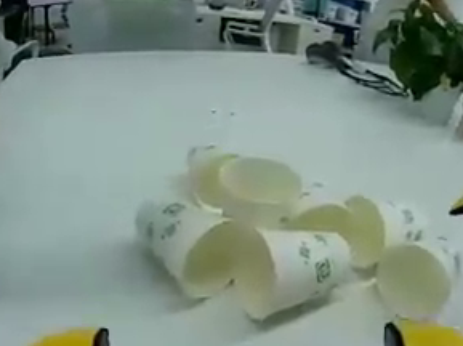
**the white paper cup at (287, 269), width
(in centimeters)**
5.8 centimeters wide.

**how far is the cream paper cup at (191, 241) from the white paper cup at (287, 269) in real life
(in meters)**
Straight line: 0.076 meters.

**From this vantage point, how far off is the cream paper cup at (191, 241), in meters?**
Its depth is about 0.253 meters.

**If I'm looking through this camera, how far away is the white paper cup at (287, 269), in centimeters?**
Close to 23.9 centimeters.

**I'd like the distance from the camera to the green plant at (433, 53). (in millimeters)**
692 millimeters from the camera.

